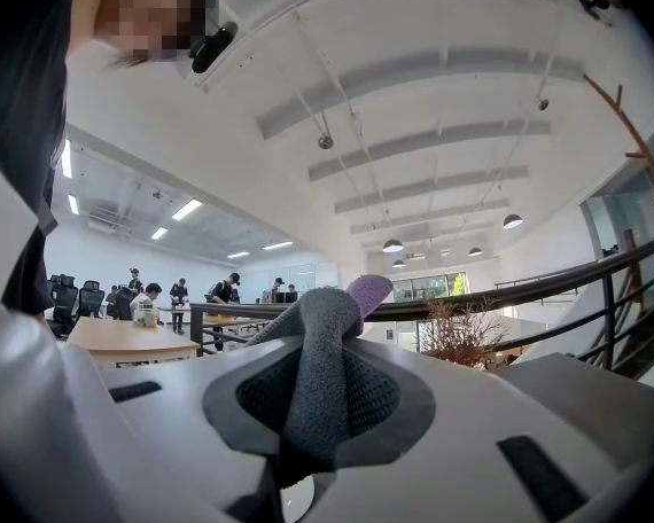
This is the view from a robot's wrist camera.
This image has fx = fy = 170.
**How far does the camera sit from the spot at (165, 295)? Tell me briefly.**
Roughly 4.88 m.

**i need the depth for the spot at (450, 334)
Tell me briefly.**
Looks like 0.39 m.

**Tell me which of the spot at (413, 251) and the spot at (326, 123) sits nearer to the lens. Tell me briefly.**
It's the spot at (326, 123).

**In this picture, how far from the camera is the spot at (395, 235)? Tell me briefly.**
6.57 m.

